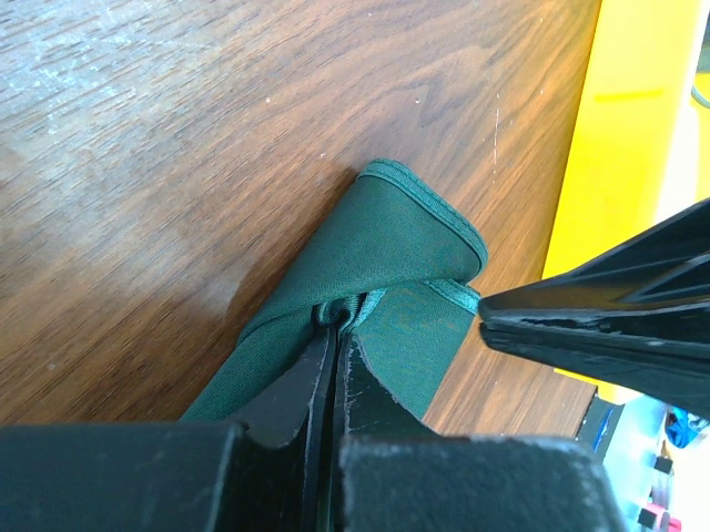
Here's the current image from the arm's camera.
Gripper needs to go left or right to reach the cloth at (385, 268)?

I'd say right.

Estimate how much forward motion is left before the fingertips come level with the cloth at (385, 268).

It's 0.9 centimetres.

